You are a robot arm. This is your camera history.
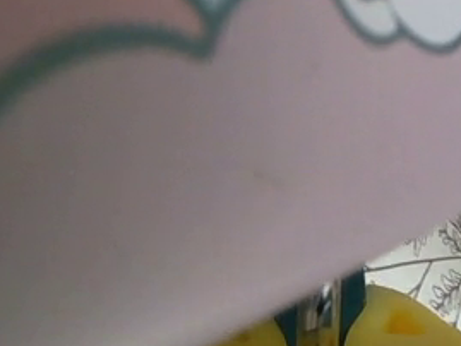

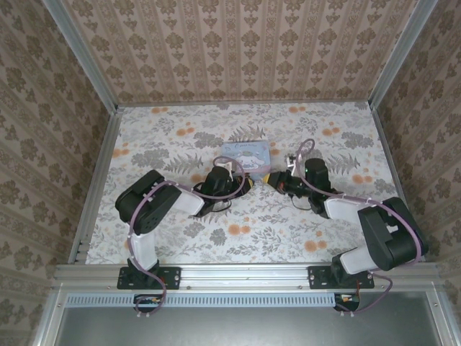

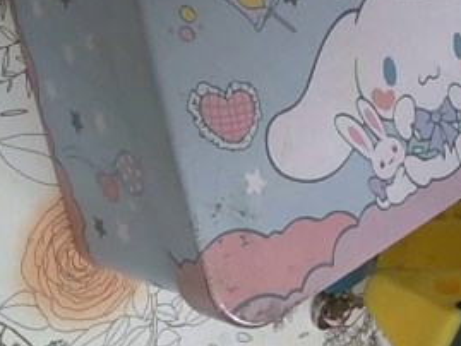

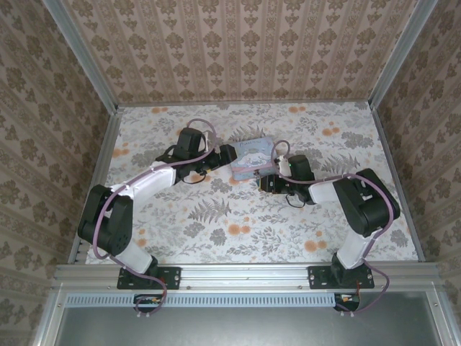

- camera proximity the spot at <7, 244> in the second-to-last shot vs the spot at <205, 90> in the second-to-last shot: spot at <205, 90> in the second-to-last shot
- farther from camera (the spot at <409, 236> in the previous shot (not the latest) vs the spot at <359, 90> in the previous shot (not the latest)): spot at <409, 236> in the previous shot (not the latest)
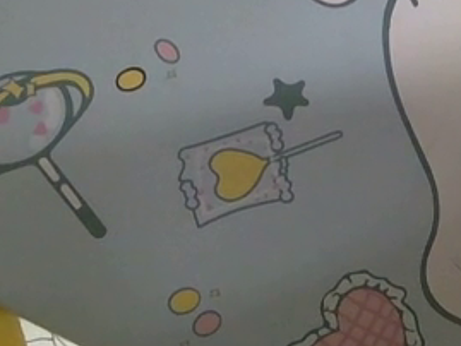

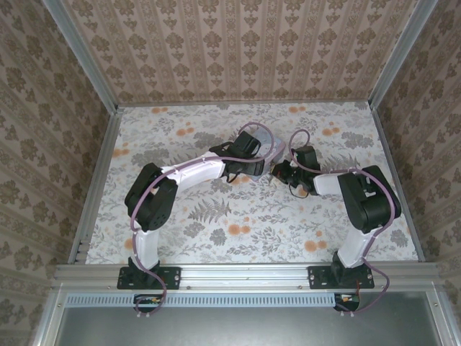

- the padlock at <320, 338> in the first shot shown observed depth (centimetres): 7.9
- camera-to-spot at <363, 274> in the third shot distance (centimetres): 25.7
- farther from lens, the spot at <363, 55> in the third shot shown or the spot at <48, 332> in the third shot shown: spot at <48, 332> in the third shot shown
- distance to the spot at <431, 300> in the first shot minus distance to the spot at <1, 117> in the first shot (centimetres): 13.1
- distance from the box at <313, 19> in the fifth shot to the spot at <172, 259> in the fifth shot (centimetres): 3.8
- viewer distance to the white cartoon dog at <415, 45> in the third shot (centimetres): 18.6
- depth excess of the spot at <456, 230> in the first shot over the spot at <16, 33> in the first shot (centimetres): 14.3
